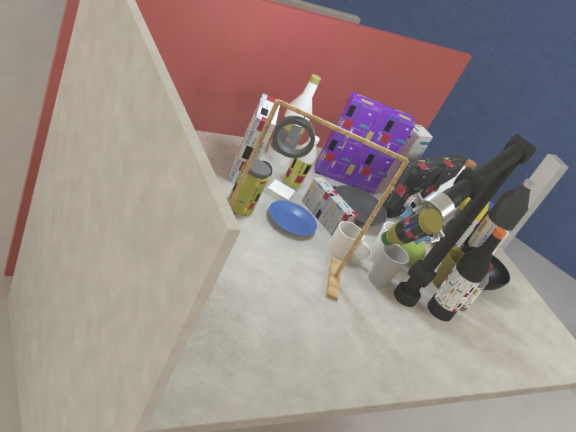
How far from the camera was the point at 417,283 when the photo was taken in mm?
1765

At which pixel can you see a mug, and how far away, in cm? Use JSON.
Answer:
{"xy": [345, 241], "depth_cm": 180.9}

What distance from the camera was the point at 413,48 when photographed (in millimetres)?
2324

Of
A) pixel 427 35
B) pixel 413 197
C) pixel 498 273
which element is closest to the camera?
pixel 413 197

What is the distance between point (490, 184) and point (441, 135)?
268.2cm

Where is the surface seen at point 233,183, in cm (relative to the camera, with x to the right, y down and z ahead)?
(-15.5, -9.4, 191.8)

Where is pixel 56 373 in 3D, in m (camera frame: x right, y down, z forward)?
(-0.567, 0.386, 1.643)

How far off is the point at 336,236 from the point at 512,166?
491 mm

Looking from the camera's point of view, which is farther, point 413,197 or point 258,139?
point 258,139

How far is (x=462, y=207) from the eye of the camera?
201.8 cm

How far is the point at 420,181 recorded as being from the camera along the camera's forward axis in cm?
207.4

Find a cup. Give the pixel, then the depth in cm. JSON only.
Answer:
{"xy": [388, 265], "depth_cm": 175.9}

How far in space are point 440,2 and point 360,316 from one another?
2865 mm

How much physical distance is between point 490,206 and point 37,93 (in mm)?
2272

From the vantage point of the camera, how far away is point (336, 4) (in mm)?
4360

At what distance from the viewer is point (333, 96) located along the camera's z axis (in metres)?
2.34

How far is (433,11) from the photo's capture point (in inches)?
159.02

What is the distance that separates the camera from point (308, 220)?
1.90 m

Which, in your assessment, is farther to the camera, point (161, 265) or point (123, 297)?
point (123, 297)
